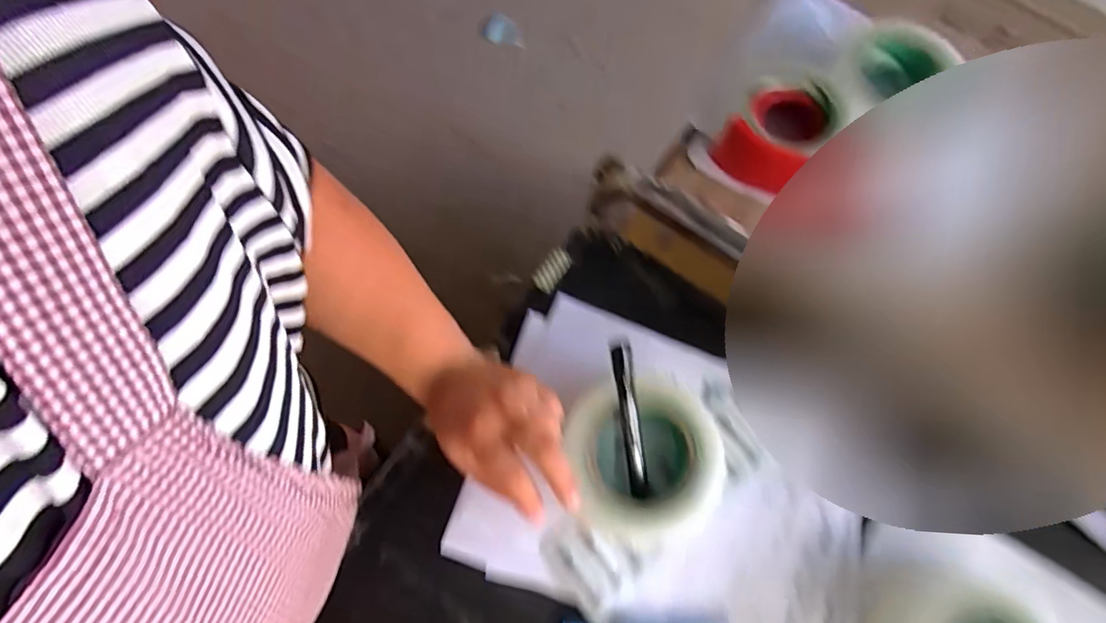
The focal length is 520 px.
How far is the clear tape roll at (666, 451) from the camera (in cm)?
41.7
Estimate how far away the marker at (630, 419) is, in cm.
40.6
